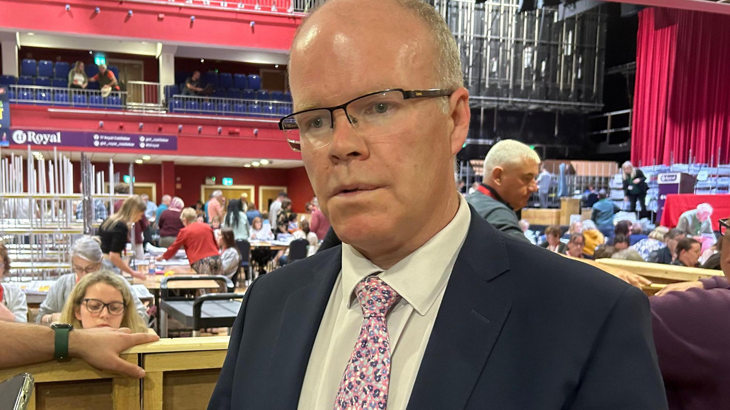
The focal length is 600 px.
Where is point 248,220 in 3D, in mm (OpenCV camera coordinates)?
(-2026, 275, 10361)

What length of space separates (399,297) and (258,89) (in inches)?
757

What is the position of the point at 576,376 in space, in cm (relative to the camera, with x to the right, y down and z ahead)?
(28, 22, 78)

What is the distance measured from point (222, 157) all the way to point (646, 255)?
1181 centimetres

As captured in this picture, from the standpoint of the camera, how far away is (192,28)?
15.9 m

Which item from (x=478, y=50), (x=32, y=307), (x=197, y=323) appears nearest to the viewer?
(x=197, y=323)

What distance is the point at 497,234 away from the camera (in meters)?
0.98

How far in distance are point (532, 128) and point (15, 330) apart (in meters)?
18.3

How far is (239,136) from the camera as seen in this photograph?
54.1ft

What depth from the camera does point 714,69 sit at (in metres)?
15.0

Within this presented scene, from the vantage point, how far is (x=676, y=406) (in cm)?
153

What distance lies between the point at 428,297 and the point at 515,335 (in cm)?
15

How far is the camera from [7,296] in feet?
12.3

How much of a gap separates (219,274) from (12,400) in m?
5.71

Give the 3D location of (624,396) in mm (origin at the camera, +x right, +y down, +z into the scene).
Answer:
(327, 242, 747)

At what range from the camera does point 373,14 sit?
2.90 feet

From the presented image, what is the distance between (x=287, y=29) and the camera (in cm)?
1636

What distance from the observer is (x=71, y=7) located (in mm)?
14830

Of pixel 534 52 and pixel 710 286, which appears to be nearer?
pixel 710 286

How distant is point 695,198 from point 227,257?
22.6 ft

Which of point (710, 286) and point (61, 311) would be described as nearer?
point (710, 286)

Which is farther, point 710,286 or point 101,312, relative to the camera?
point 101,312

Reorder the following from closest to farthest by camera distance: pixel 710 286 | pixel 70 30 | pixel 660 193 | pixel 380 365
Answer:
pixel 380 365, pixel 710 286, pixel 660 193, pixel 70 30
